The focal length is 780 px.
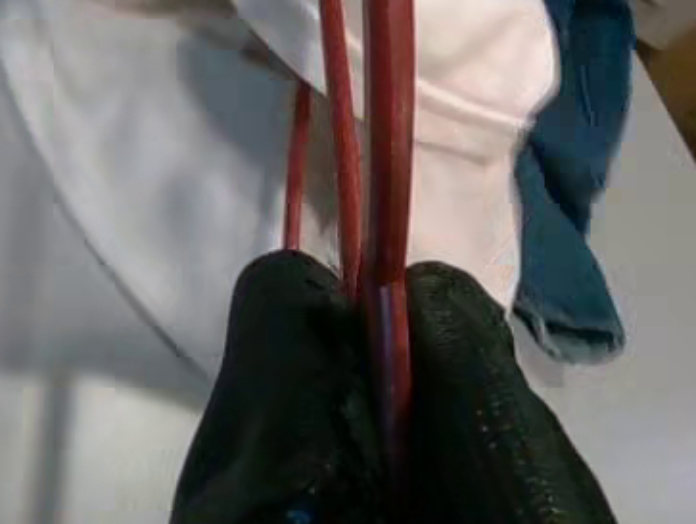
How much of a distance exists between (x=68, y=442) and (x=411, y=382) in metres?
0.142

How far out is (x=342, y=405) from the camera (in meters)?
0.068

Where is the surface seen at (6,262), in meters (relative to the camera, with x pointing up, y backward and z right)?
(0.000, -0.197, -0.089)

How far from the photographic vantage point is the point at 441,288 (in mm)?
80

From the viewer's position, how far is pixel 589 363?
0.363 metres

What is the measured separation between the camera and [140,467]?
198 mm

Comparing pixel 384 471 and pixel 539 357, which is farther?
pixel 539 357

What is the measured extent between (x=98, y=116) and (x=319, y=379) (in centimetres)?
19.3

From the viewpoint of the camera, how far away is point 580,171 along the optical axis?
15.55 inches

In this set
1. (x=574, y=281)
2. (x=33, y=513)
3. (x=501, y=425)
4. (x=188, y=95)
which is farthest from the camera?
(x=574, y=281)

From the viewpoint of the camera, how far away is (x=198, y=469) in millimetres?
66

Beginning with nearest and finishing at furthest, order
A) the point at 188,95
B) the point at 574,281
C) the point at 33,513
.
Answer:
the point at 33,513 < the point at 188,95 < the point at 574,281

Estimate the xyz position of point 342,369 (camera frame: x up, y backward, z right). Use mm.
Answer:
(-10, -71, -1)

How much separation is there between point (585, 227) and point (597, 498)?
0.370 metres

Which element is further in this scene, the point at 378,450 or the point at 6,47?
the point at 6,47

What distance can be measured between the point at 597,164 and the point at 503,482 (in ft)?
1.199

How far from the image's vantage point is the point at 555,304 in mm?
342

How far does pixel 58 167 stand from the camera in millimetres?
220

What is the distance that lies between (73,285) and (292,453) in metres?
0.162

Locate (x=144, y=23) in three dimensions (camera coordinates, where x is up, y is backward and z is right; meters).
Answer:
(0.082, -0.260, -0.070)

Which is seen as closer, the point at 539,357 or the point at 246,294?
the point at 246,294

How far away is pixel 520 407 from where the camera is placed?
6.8 centimetres
